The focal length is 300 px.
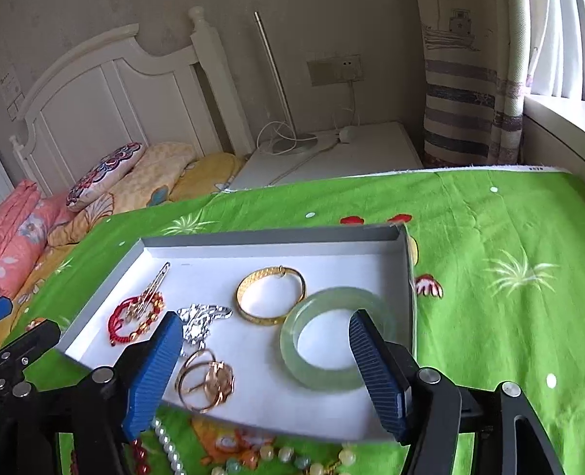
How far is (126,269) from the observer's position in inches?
12.02

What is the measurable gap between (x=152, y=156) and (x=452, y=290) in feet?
3.488

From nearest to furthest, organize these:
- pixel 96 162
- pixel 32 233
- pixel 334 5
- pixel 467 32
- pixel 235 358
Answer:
pixel 235 358
pixel 467 32
pixel 334 5
pixel 32 233
pixel 96 162

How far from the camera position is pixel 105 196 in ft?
2.765

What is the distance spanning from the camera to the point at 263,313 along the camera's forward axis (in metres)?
0.236

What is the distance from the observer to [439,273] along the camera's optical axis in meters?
0.224

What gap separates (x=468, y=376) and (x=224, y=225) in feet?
1.016

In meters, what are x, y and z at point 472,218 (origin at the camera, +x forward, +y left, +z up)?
(0.265, -0.185, 0.020)

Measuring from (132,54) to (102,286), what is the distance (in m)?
1.048

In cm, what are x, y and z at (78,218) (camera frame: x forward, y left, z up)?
(86.9, 76.3, 7.4)

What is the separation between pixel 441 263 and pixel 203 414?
0.701ft

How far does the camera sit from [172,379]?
199 millimetres

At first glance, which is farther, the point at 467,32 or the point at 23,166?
the point at 23,166

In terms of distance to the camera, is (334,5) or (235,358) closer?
(235,358)

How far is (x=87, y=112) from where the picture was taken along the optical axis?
104.7 cm

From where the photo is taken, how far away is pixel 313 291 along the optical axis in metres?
0.243

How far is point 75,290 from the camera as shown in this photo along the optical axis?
13.14 inches

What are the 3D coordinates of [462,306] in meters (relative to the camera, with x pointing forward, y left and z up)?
(0.194, -0.129, -0.051)

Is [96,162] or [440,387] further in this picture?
[96,162]

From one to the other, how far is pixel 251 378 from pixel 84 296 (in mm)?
273

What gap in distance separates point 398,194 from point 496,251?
0.136 meters

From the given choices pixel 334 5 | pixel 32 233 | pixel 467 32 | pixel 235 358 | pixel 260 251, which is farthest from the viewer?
pixel 32 233

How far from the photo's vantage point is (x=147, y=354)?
83mm
